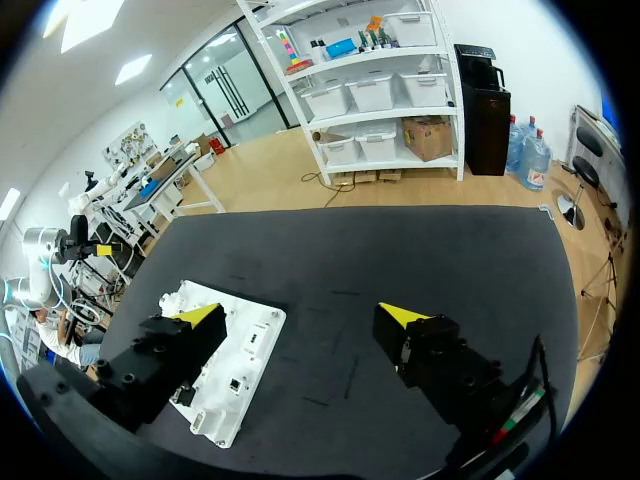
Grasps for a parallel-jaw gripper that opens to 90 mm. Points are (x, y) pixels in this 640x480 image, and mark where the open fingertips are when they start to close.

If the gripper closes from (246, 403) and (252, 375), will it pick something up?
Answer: No

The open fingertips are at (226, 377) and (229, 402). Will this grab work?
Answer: No

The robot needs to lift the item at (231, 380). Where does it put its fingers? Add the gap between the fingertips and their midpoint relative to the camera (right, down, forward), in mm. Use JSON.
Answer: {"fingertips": [[235, 399], [241, 372]], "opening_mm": 45, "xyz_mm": [-102, 217, 233]}

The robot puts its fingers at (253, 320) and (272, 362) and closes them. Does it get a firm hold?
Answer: Yes

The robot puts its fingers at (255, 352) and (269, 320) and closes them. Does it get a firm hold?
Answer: No

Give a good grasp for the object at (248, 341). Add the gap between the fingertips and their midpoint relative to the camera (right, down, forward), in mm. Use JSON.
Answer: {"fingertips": [[244, 331], [280, 349]], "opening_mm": 73, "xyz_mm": [-69, 153, 273]}

